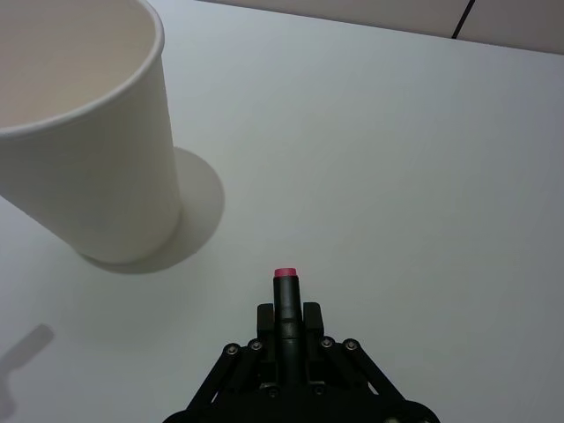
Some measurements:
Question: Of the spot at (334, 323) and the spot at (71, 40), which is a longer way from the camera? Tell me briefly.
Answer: The spot at (334, 323) is more distant.

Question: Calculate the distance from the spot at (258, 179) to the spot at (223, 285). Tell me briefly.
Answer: Just about 0.075 meters.

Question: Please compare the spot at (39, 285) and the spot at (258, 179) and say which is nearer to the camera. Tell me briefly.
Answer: Looks like the spot at (39, 285).

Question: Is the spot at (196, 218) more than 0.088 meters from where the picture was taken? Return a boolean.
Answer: True

